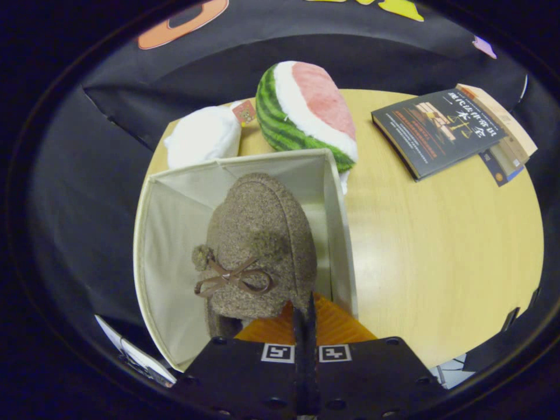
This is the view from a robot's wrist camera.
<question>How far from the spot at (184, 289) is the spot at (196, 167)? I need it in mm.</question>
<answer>~167 mm</answer>
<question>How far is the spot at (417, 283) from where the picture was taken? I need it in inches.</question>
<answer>I'd estimate 8 in.</answer>
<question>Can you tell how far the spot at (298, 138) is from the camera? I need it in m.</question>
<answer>Roughly 0.22 m from the viewpoint.</answer>
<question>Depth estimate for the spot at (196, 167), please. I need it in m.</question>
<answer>I'd say 0.16 m.</answer>
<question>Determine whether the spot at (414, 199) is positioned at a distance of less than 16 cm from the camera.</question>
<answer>Nope.</answer>
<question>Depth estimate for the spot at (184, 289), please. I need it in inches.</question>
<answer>Depth: 8 in.</answer>
